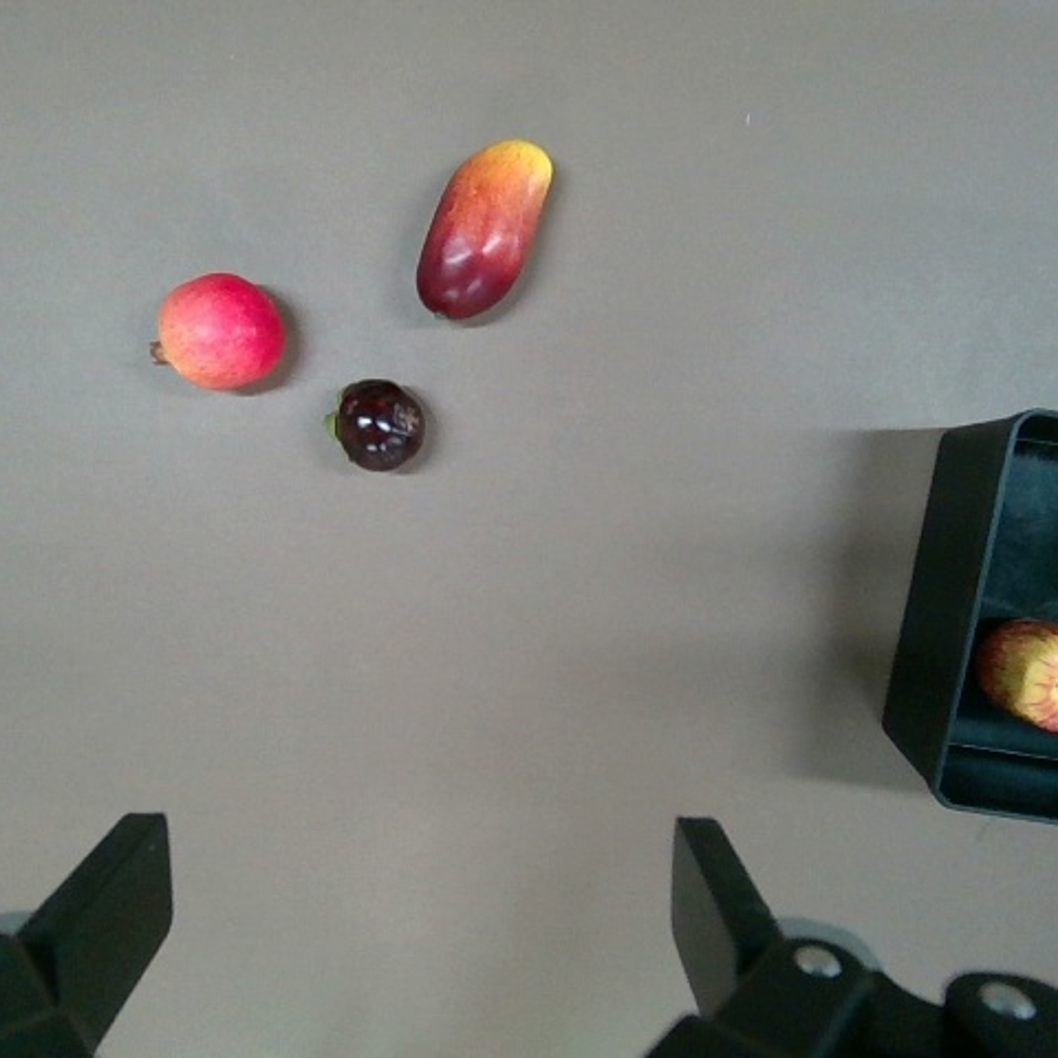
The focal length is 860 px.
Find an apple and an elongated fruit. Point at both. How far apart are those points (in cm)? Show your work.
Apple: pixel (1043, 671), depth: about 53.4 cm
Elongated fruit: pixel (479, 241), depth: about 52.7 cm
Difference in the image plane: about 44.5 cm
Depth difference = 53.4 - 52.7 = 0.7 cm
Total distance = sqrt(difference in the image plane^2 + depth difference^2) = sqrt(44.5^2 + 0.7^2) = 44.5 cm
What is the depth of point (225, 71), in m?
0.58
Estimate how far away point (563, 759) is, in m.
0.63
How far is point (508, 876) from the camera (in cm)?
64.1
